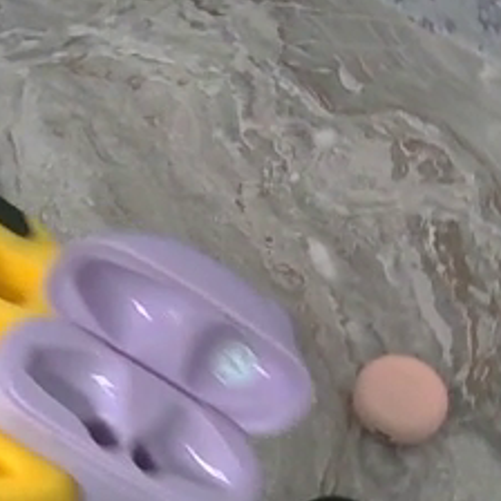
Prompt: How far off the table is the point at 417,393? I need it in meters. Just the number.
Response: 0.019

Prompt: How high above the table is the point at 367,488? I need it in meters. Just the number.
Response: 0.000

